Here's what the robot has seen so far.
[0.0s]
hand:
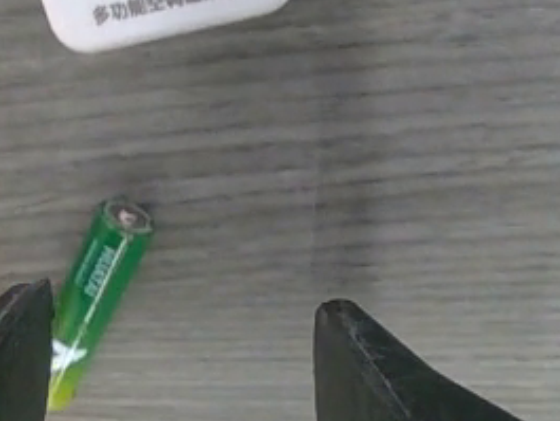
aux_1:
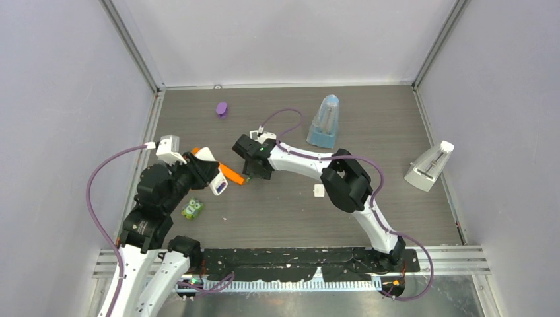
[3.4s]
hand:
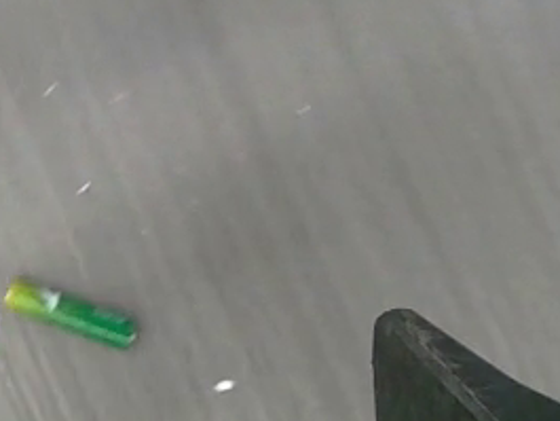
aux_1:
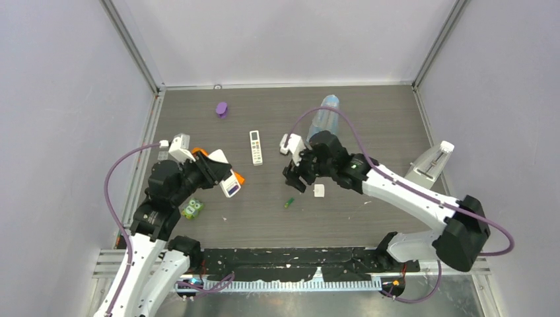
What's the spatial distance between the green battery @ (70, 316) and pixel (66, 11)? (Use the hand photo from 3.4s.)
10 centimeters

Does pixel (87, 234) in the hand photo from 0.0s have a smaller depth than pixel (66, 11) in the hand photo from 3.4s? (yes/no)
Yes

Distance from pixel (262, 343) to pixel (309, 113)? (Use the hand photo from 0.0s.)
4 centimeters

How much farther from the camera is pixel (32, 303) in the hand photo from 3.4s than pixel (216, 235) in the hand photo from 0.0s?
14 centimeters

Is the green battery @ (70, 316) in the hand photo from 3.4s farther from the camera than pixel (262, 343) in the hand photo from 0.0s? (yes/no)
Yes

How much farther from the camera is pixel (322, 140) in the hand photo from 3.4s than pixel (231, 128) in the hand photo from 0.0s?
17 centimeters

